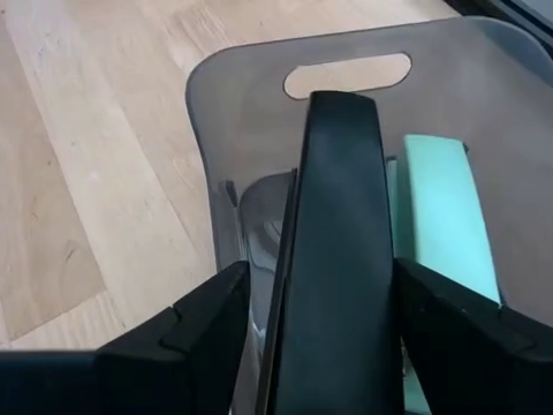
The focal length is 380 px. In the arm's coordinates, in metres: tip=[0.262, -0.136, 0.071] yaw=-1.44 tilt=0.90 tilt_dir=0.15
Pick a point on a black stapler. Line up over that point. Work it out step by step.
Black stapler: at (334, 225)
Going straight down, the gripper lands at: (320, 274)
Error right in the picture ~ 0.003 m
Error up in the picture ~ 0.010 m
Picture right, in the arm's axes = (cos(yaw), sin(yaw)) = (cos(-1.44), sin(-1.44)) = (0.130, -0.991)
Picture up, in the arm's axes = (-sin(yaw), cos(yaw)) = (0.991, 0.130)
Move = error right * picture right + error up * picture up = 0.003 * (0.130, -0.991) + 0.010 * (0.991, 0.130) = (0.010, -0.002) m
Target = tip + move = (0.262, -0.136) + (0.010, -0.002) = (0.272, -0.138) m
Distance to move = sqrt(0.010**2 + (-0.002)**2) = 0.010 m
Lined up already (within 0.02 m)? 0.010 < 0.02, so yes
